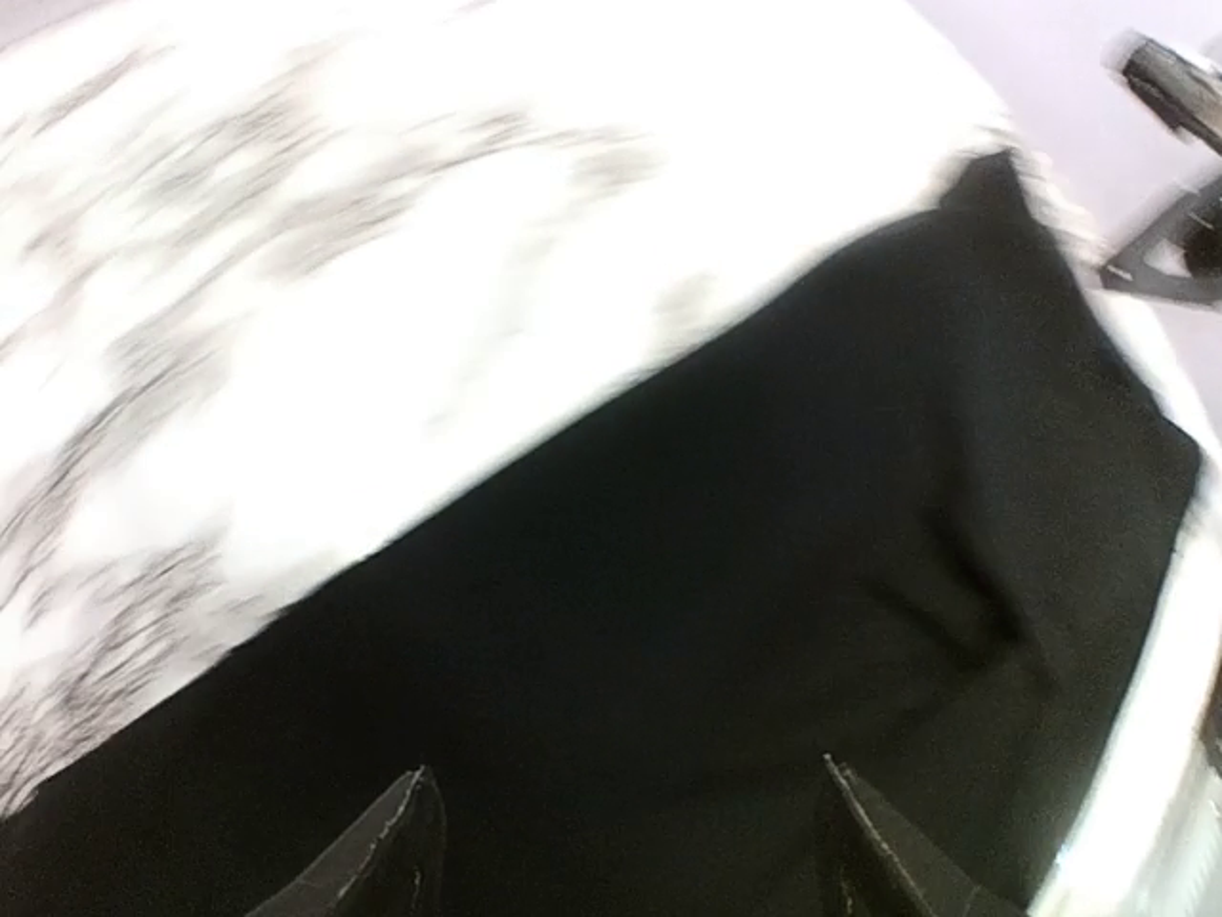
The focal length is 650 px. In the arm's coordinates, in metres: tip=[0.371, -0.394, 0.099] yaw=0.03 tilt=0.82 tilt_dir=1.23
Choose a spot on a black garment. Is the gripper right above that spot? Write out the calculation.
Black garment: pixel (871, 535)
Going straight down, the gripper lands at: (527, 751)
Offset right in the image: about 0.126 m
Offset up in the image: about 0.067 m
Image right, in the arm's axes = (cos(yaw), sin(yaw)) = (cos(0.03), sin(0.03)) = (1.000, 0.030)
Image up, in the arm's axes = (-sin(yaw), cos(yaw)) = (-0.030, 1.000)
Move = offset right * image right + offset up * image up = 0.126 * (1.000, 0.030) + 0.067 * (-0.030, 1.000) = (0.124, 0.071) m
Target = tip + move = (0.371, -0.394) + (0.124, 0.071) = (0.495, -0.323) m
Length of the move = sqrt(0.124^2 + 0.071^2) = 0.143 m
Lined up (within 0.02 m)? 0.143 >= 0.02, so no
